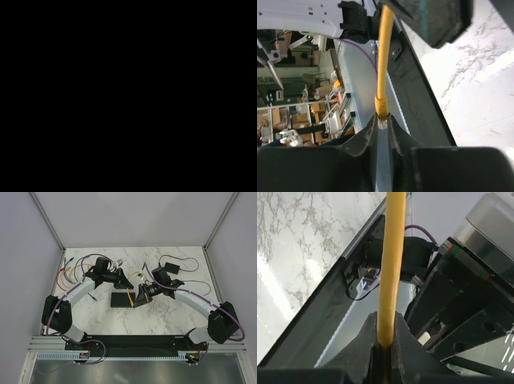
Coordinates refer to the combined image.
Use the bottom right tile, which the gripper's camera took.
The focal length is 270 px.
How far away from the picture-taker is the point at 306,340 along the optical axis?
45.2 cm

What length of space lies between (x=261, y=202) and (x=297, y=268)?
0.112 metres

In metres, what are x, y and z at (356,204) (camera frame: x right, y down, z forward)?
(-0.054, -0.158, 0.510)

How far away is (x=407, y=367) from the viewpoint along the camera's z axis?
0.246ft

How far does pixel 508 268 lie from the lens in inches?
4.75

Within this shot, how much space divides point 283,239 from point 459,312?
257mm

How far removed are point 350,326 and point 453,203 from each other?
17.92 inches

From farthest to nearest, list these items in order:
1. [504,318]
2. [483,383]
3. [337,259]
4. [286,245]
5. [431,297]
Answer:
[337,259], [286,245], [431,297], [504,318], [483,383]

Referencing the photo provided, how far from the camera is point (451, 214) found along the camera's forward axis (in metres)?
0.797

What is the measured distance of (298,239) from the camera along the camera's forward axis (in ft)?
1.240

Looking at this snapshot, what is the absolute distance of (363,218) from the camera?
54.7 centimetres

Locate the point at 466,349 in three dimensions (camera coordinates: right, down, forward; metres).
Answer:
(0.057, 0.043, 0.191)

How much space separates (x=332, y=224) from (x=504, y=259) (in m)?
0.369

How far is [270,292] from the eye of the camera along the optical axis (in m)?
0.352

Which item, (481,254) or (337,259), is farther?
(337,259)

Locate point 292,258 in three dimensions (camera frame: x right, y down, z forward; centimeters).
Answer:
(-12.8, -4.1, 37.4)

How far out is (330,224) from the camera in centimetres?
44.3

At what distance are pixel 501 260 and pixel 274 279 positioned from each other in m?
0.303

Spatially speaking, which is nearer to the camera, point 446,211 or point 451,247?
point 451,247

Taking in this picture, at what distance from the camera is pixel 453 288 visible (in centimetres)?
16.8

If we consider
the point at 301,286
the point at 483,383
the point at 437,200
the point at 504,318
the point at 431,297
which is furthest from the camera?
the point at 437,200

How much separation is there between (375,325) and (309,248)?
0.318 meters

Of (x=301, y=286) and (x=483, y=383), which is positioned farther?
(x=301, y=286)
